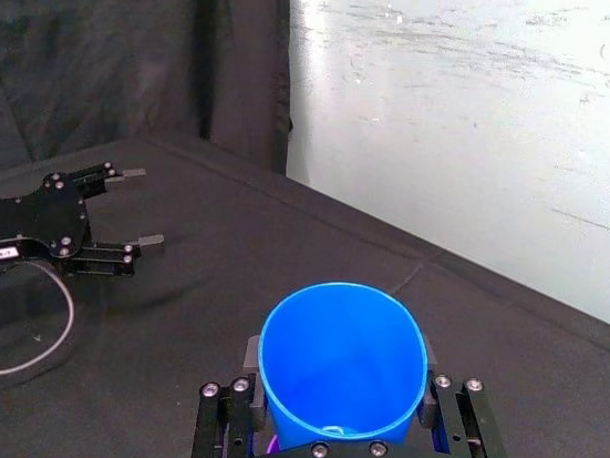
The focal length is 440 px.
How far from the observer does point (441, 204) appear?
0.78 metres

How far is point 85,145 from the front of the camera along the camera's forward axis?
29.59 inches

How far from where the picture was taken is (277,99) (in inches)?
32.07

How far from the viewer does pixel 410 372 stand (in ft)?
0.55

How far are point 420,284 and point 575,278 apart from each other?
14.42 inches

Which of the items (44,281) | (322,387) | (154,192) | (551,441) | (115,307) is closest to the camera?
(322,387)

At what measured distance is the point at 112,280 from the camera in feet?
1.44

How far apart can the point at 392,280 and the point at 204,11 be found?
0.61 metres

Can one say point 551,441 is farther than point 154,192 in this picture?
No

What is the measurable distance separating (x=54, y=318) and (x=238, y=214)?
0.23 metres

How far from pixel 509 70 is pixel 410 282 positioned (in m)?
0.38

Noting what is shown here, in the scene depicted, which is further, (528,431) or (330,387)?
(528,431)

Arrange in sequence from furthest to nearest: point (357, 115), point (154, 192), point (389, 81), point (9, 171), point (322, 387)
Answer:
point (357, 115), point (389, 81), point (9, 171), point (154, 192), point (322, 387)

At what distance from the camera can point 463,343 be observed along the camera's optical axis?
1.169 feet

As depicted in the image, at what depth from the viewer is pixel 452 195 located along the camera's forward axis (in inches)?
29.76

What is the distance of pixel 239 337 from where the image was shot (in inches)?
14.49

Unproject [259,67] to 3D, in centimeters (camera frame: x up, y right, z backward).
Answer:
(29.7, -8.3, -80.6)

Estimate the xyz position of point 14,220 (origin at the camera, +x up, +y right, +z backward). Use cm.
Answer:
(0.6, -21.0, -31.6)

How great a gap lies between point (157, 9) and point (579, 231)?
73.9 cm

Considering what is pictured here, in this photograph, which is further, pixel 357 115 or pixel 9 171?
pixel 357 115

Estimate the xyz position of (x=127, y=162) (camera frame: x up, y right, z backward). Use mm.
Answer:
(105, -280, -693)

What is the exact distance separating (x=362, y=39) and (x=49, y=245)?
0.65 meters

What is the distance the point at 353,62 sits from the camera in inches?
32.08
